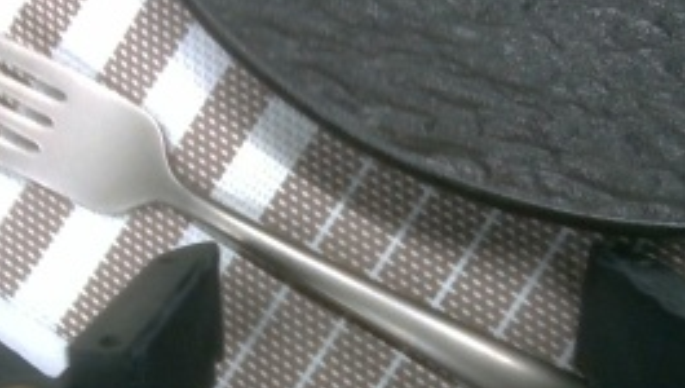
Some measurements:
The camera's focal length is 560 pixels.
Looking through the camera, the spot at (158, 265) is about 8.4cm away.
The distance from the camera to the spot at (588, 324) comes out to 8.7cm.
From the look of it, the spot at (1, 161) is 11.7cm from the camera.
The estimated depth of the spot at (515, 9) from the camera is 9.8cm.
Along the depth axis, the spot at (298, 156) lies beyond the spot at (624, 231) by 2.8cm.
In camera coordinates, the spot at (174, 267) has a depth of 8.2cm.
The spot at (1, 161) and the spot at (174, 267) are 6.0cm apart.
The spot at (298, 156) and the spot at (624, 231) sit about 6.0cm from each other.
